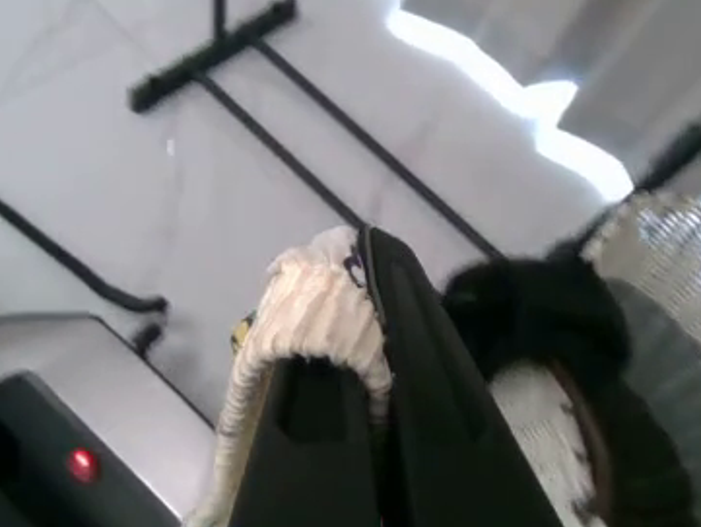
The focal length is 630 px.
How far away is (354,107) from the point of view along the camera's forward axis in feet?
4.065

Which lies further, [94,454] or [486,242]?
[486,242]

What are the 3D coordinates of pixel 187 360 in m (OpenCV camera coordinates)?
(-0.256, 0.151, 0.967)

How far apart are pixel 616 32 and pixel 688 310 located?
0.607 metres

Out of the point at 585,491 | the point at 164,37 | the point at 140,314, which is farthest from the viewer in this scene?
the point at 164,37

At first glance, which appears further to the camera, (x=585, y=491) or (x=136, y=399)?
(x=136, y=399)

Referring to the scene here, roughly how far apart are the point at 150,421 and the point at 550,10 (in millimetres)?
1023

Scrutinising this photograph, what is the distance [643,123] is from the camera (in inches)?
47.58

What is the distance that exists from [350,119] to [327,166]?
0.381ft

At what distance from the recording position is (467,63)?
1321 millimetres

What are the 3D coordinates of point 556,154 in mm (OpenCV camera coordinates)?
(403, -215, 1273)

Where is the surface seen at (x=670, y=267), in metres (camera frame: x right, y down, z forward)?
(0.366, 0.004, 0.748)

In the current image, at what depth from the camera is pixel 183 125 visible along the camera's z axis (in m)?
1.139

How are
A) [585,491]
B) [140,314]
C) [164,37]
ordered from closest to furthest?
[585,491] → [140,314] → [164,37]

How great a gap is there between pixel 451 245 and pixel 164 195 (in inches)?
20.46

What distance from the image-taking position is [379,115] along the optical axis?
1242 millimetres

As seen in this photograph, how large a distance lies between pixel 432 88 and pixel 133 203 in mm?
634

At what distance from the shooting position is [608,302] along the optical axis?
0.583 meters

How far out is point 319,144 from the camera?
118.5cm

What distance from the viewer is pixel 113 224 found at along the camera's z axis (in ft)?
3.377

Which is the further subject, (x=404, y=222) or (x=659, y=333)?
(x=404, y=222)

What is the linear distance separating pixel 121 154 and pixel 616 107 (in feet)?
3.030

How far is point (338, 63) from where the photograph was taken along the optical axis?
1.273 m
